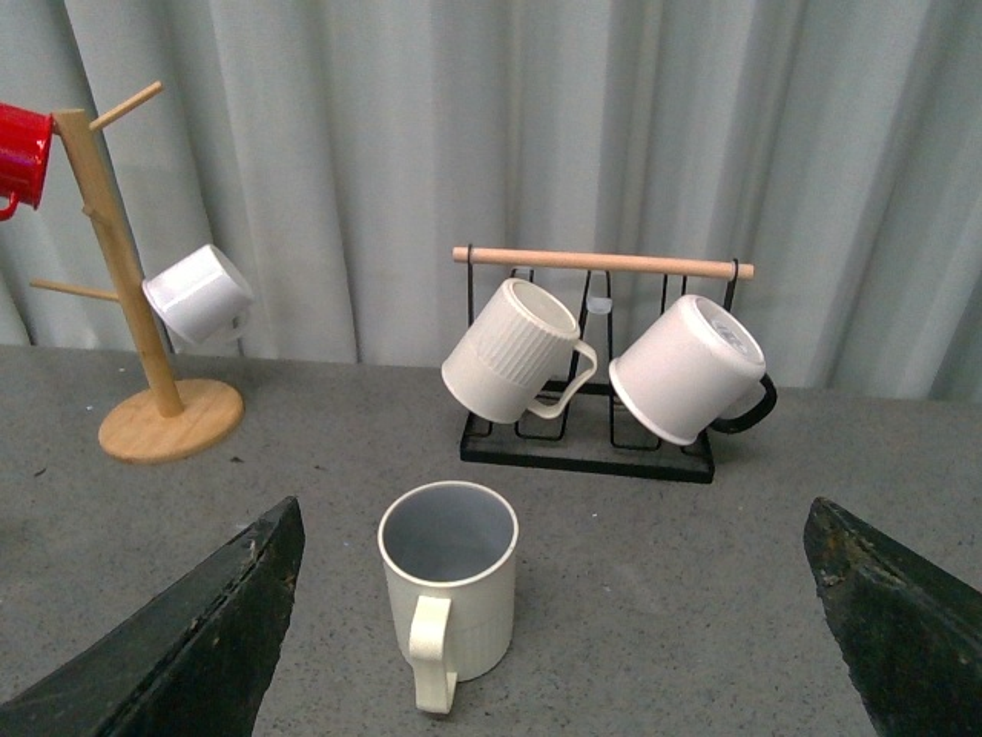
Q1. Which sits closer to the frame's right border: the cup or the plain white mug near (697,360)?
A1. the plain white mug

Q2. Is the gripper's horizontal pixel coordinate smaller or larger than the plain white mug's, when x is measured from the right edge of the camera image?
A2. larger

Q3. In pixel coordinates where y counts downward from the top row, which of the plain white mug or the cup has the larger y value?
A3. the cup

